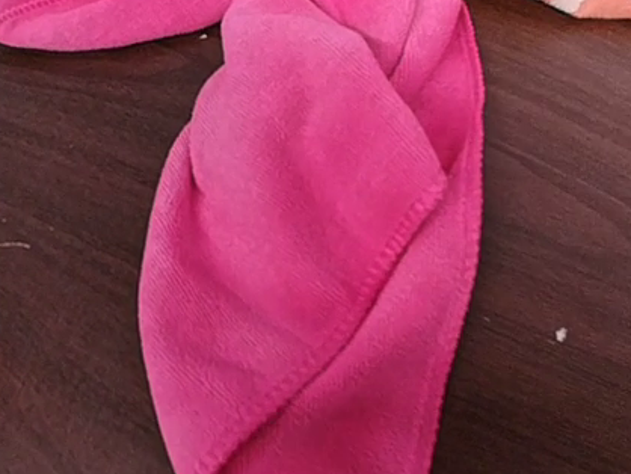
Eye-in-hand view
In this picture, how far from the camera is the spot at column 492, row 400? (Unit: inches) Somewhere near 5.9 inches.
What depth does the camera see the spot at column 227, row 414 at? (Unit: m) It's roughly 0.132 meters from the lens.
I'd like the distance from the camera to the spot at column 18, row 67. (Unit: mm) The spot at column 18, row 67 sits about 235 millimeters away.
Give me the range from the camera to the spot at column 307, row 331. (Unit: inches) It's 6.0 inches away.
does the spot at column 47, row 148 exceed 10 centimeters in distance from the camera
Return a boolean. True
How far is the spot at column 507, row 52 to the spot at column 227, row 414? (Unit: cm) Looks like 19.3 centimeters.
